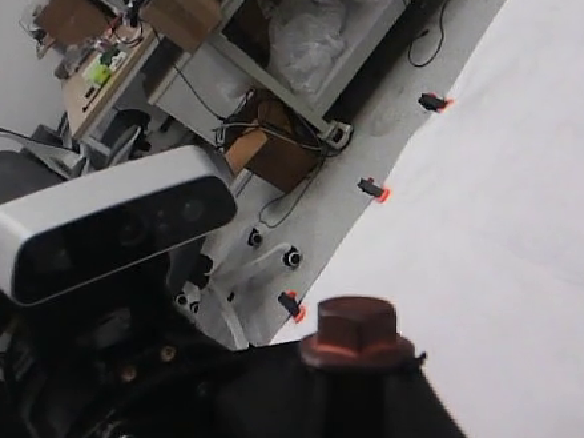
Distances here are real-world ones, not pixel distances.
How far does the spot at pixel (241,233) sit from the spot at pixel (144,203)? 2.46 m
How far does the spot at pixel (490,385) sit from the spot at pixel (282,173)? 1.95 m
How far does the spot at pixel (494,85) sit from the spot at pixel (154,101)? 1.96 m
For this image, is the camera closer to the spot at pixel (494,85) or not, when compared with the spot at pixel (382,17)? yes
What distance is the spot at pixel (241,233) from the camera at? 2.63 m
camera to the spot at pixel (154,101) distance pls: 2.49 m
